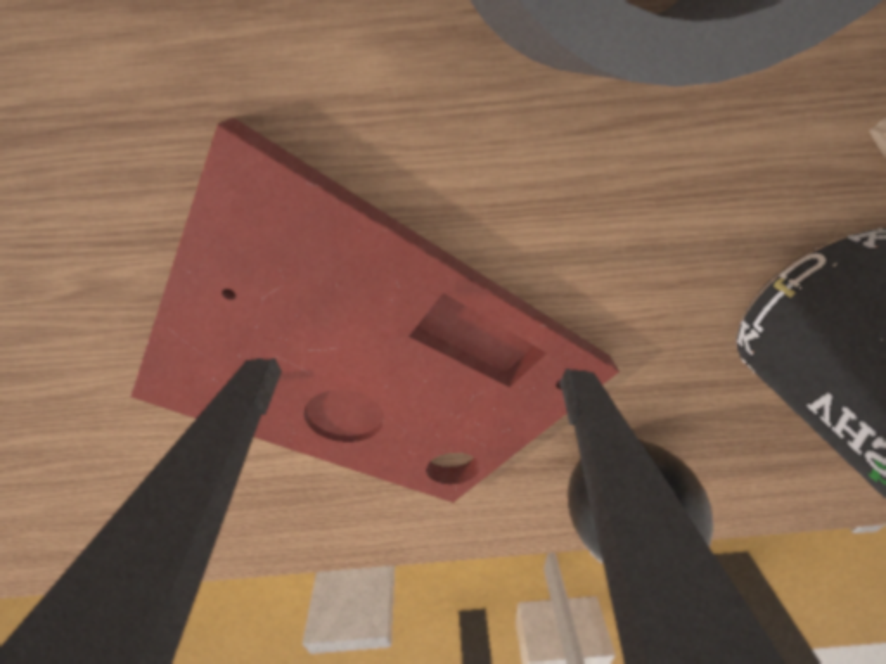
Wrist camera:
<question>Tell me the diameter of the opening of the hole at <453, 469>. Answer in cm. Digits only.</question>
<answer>3.0</answer>
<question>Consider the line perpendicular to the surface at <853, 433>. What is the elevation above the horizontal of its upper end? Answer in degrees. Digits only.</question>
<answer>0</answer>
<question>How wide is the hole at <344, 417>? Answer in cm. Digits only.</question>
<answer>3.7</answer>
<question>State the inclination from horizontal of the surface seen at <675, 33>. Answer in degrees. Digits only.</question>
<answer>0</answer>
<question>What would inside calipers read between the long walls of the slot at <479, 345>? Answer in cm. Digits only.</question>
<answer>2.4</answer>
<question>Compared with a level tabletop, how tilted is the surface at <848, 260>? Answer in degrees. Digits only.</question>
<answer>90</answer>
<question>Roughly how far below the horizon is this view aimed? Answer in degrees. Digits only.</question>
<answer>53</answer>
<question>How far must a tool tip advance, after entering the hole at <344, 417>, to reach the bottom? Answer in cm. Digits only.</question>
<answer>0.4</answer>
